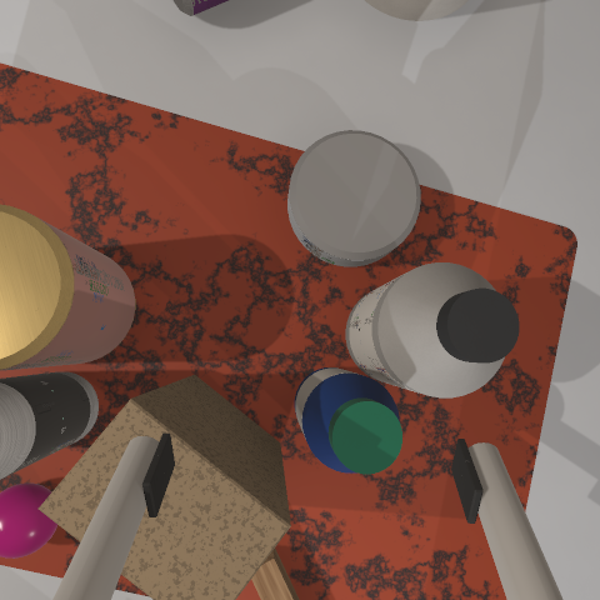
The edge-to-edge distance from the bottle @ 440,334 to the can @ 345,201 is 0.018 m.
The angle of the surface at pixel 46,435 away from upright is 0°.
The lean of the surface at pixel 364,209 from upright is 90°.
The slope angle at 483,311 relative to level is 0°.
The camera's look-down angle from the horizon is 83°.
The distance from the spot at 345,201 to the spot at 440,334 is 0.133 m.
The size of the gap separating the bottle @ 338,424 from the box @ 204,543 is 0.018 m.
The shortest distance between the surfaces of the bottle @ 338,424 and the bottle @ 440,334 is 0.006 m.
